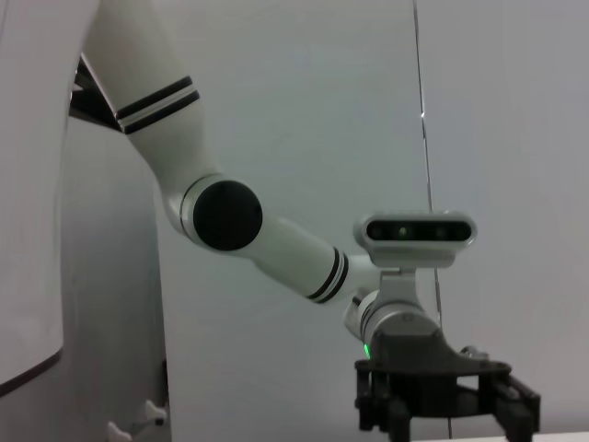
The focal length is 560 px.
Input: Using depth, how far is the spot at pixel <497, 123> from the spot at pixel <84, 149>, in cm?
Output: 98.3 cm
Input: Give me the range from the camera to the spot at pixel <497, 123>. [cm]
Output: 76.1 cm
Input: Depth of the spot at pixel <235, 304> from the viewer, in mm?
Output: 787 mm
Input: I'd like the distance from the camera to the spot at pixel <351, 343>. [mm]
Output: 774 mm
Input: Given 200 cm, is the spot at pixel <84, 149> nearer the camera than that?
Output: Yes
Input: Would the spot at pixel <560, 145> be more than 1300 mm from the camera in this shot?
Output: No
